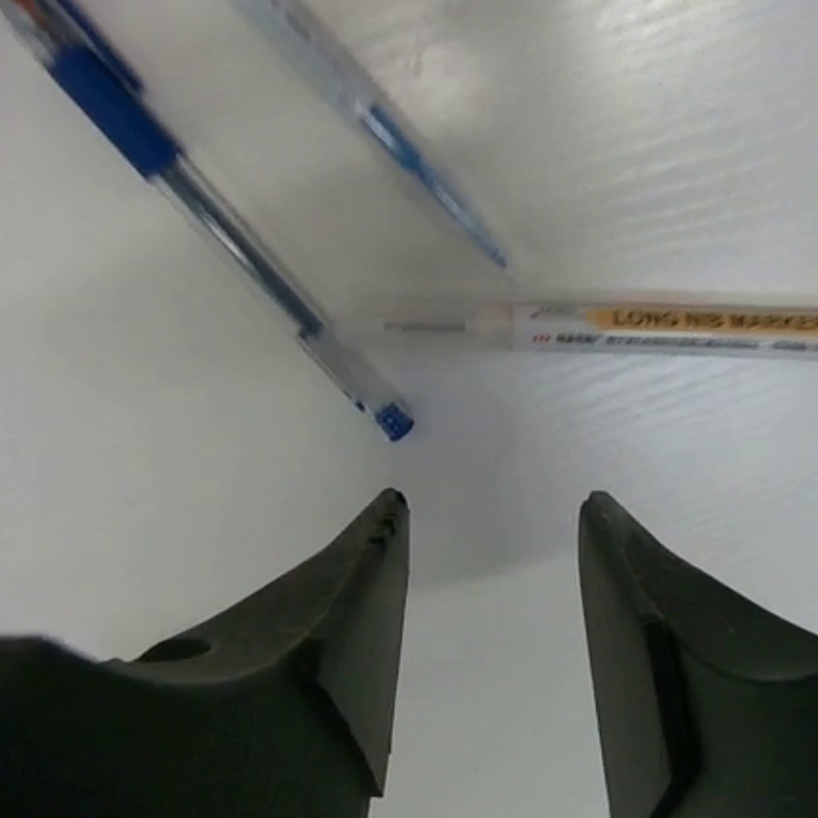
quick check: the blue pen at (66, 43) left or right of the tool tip My answer: left.
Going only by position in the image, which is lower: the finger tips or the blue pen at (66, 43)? The finger tips are lower in the image.
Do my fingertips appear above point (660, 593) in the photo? Yes.
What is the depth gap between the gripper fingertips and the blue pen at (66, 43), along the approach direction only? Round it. About 8 cm along the axis.
